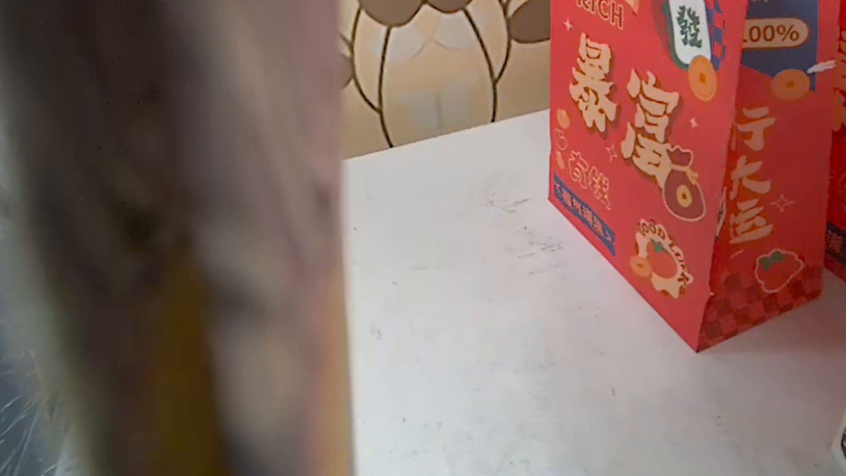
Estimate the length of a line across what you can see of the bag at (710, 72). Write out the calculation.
Actual size ≈ 20.4 cm
Edge pixels: (551, 63), (824, 79)
Size in the image = √((824 - 551)² + (79 - 63)²) = 273 px
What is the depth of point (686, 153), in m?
0.46
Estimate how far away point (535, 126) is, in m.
0.78
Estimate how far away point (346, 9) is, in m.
0.80
